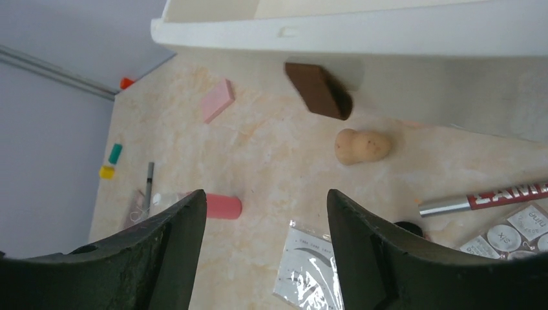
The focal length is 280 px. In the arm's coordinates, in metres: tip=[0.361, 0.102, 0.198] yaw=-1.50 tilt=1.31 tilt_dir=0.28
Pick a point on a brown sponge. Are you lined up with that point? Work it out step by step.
Brown sponge: pixel (320, 90)
Where the gripper would land if it went straight down: (380, 228)
Gap right in the image ≈ 0.046 m (measured in the arm's xy plane; from this camera angle, the point appears left of the landing spot)
Gap up in the image ≈ 0.036 m
Image right, in the arm's axes = (cos(yaw), sin(yaw)) = (cos(-1.50), sin(-1.50)) = (0.071, -0.997)
Image up, in the arm's axes = (-sin(yaw), cos(yaw)) = (0.997, 0.071)
Move = gap right · image right + gap up · image up = 0.046 · (0.071, -0.997) + 0.036 · (0.997, 0.071) = (0.039, -0.043) m
New position = tip + move = (0.361, 0.102) + (0.039, -0.043) = (0.400, 0.059) m
Length of the move = √(0.039² + (-0.043)²) = 0.058 m
Lined up (within 0.02 m)? 0.058 ≥ 0.02, so no
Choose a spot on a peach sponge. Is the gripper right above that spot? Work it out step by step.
Peach sponge: pixel (362, 146)
Where the gripper would land if it went straight down: (380, 228)
Gap right in the image ≈ 0.003 m
Gap up in the image ≈ 0.077 m
Image right, in the arm's axes = (cos(yaw), sin(yaw)) = (cos(-1.50), sin(-1.50)) = (0.071, -0.997)
Image up, in the arm's axes = (-sin(yaw), cos(yaw)) = (0.997, 0.071)
Move = gap right · image right + gap up · image up = 0.003 · (0.071, -0.997) + 0.077 · (0.997, 0.071) = (0.077, 0.002) m
New position = tip + move = (0.361, 0.102) + (0.077, 0.002) = (0.438, 0.104) m
Length of the move = √(0.077² + 0.002²) = 0.077 m
Lined up (within 0.02 m)? 0.077 ≥ 0.02, so no
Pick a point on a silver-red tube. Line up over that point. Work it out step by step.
Silver-red tube: pixel (484, 199)
Where the gripper would land if it went straight down: (380, 228)
Gap right in the image ≈ 0.091 m
Gap up in the image ≈ 0.015 m
Image right, in the arm's axes = (cos(yaw), sin(yaw)) = (cos(-1.50), sin(-1.50)) = (0.071, -0.997)
Image up, in the arm's axes = (-sin(yaw), cos(yaw)) = (0.997, 0.071)
Move = gap right · image right + gap up · image up = 0.091 · (0.071, -0.997) + 0.015 · (0.997, 0.071) = (0.021, -0.090) m
New position = tip + move = (0.361, 0.102) + (0.021, -0.090) = (0.382, 0.012) m
Length of the move = √(0.021² + (-0.090)²) = 0.092 m
Lined up to begin with (within 0.02 m)? 0.092 ≥ 0.02, so no
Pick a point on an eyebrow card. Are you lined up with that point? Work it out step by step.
Eyebrow card: pixel (310, 268)
Where the gripper would land if it went straight down: (380, 228)
Gap right in the image ≈ -0.087 m
Gap up in the image ≈ -0.038 m
Image right, in the arm's axes = (cos(yaw), sin(yaw)) = (cos(-1.50), sin(-1.50)) = (0.071, -0.997)
Image up, in the arm's axes = (-sin(yaw), cos(yaw)) = (0.997, 0.071)
Move = gap right · image right + gap up · image up = -0.087 · (0.071, -0.997) + (-0.038) · (0.997, 0.071) = (-0.044, 0.084) m
New position = tip + move = (0.361, 0.102) + (-0.044, 0.084) = (0.317, 0.186) m
Length of the move = √((-0.044)² + 0.084²) = 0.095 m
Lined up (within 0.02 m)? 0.095 ≥ 0.02, so no
